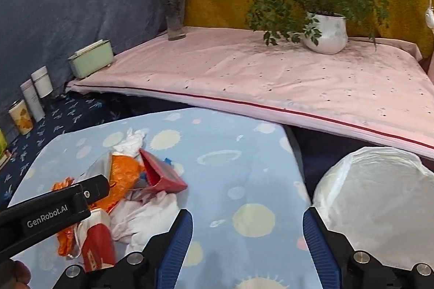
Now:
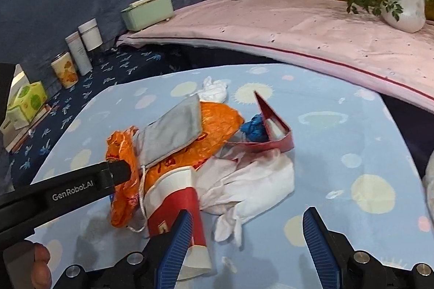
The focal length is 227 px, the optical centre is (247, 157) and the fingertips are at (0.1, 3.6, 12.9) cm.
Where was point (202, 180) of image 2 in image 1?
[117, 218]
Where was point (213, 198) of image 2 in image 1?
[121, 231]
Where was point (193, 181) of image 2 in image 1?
[103, 219]
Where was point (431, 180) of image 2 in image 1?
[316, 202]
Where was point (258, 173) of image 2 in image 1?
[152, 210]
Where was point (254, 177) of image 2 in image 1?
[148, 214]
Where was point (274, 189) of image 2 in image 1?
[162, 222]
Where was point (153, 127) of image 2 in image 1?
[82, 178]
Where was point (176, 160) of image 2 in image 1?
[97, 203]
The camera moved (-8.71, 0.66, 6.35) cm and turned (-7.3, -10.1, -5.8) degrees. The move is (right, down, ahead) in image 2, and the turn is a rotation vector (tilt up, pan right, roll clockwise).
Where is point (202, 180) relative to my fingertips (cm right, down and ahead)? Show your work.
In image 1: (117, 218)
Lens distortion: too large to triangulate
Depth ~ 23.7 cm
Right of the camera = (x - centre x) * depth / focal length = (202 - 247) * 23.7 / 227 = -4.7 cm
Down from the camera = (y - centre y) * depth / focal length = (180 - 157) * 23.7 / 227 = 2.4 cm
Offset = (right, down, depth) - fingertips = (-4.7, 2.4, 23.7) - (0.1, 3.6, 12.9) = (-4.8, -1.2, 10.8) cm
Between the fingers? no
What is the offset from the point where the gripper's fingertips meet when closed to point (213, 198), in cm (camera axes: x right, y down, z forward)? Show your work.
In image 1: (121, 231)
Lens distortion: too large to triangulate
Depth ~ 21.0 cm
Right of the camera = (x - centre x) * depth / focal length = (213 - 247) * 21.0 / 227 = -3.1 cm
Down from the camera = (y - centre y) * depth / focal length = (198 - 157) * 21.0 / 227 = 3.8 cm
Offset = (right, down, depth) - fingertips = (-3.1, 3.8, 21.0) - (0.1, 3.6, 12.9) = (-3.2, 0.2, 8.1) cm
Between the fingers? no
